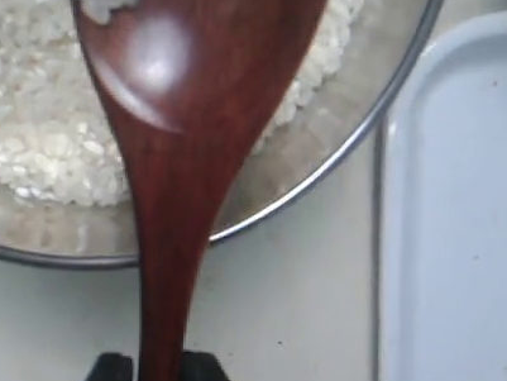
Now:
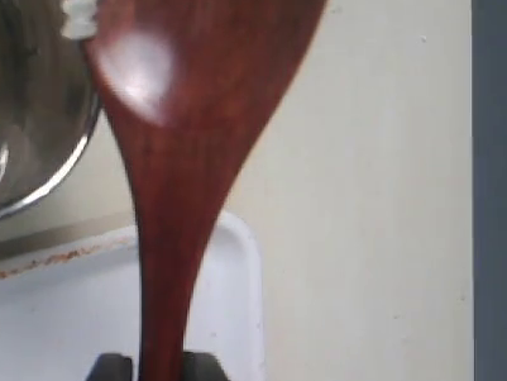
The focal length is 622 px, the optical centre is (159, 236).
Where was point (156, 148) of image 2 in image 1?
moved
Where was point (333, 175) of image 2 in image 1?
out of view
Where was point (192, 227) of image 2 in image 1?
moved
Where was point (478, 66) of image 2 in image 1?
out of view
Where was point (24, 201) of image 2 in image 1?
out of view
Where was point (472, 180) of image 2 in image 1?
out of view
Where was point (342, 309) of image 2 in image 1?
out of view
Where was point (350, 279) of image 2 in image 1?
out of view
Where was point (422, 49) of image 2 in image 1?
out of view
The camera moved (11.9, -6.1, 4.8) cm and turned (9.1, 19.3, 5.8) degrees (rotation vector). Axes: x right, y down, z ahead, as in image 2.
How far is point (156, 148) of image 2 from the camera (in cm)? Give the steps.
In image 1: it moved, so can't triangulate
Estimated depth ~ 8.8 cm
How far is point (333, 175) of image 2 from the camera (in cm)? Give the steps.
In image 1: out of view, so can't triangulate
Estimated depth ~ 29.2 cm
